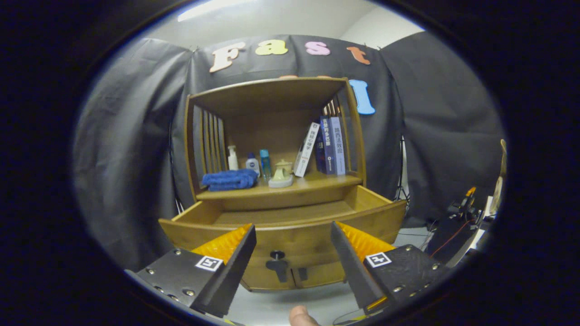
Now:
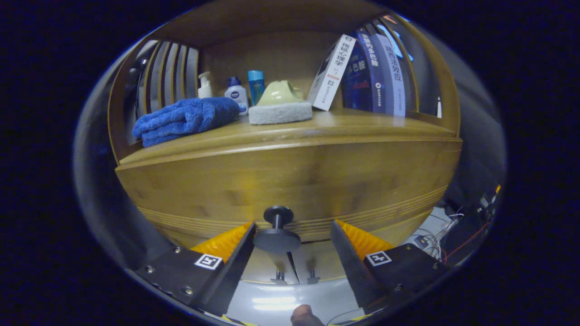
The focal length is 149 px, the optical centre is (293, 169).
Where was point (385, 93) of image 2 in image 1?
[333, 162]
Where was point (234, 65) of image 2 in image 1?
[248, 139]
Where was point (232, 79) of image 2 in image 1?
[249, 154]
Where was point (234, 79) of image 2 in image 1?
[251, 153]
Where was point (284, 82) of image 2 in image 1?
[281, 171]
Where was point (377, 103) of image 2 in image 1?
[329, 169]
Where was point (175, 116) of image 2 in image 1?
[235, 180]
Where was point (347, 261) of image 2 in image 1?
on the gripper
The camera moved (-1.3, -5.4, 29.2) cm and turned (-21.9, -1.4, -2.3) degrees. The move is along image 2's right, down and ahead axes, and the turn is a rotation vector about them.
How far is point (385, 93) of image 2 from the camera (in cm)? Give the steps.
Same point in image 1: (333, 162)
Lens distortion: too large to triangulate
Depth ≈ 22.4 cm
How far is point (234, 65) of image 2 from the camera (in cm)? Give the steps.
Same point in image 1: (248, 139)
Lens distortion: too large to triangulate
Depth ≈ 33.1 cm
